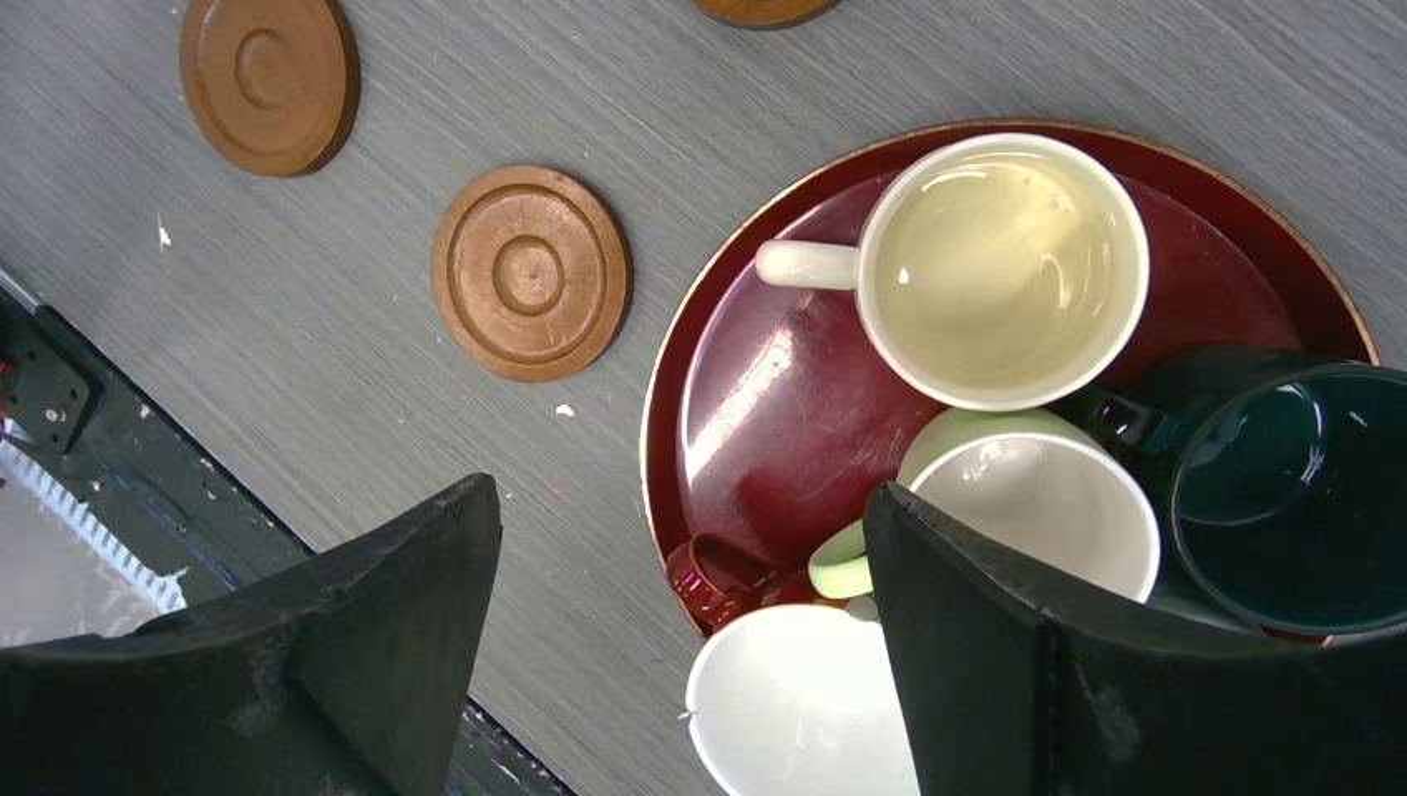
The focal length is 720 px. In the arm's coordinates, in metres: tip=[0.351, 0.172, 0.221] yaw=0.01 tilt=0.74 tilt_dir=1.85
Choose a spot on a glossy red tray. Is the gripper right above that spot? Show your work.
Glossy red tray: at (783, 418)
Where the gripper would land: (790, 375)
Gap right in the image ≈ -0.003 m
Gap up in the image ≈ -0.021 m
Image right, in the arm's axes = (cos(yaw), sin(yaw)) = (cos(0.01), sin(0.01)) = (1.000, 0.010)
Image up, in the arm's axes = (-sin(yaw), cos(yaw)) = (-0.010, 1.000)
Move = gap right × image right + gap up × image up = -0.003 × (1.000, 0.010) + (-0.021) × (-0.010, 1.000) = (-0.003, -0.021) m
New position = tip + move = (0.351, 0.172) + (-0.003, -0.021) = (0.348, 0.151) m
Length of the move = √((-0.003)² + (-0.021)²) = 0.021 m
Lined up (within 0.02 m)? 0.021 ≥ 0.02, so no
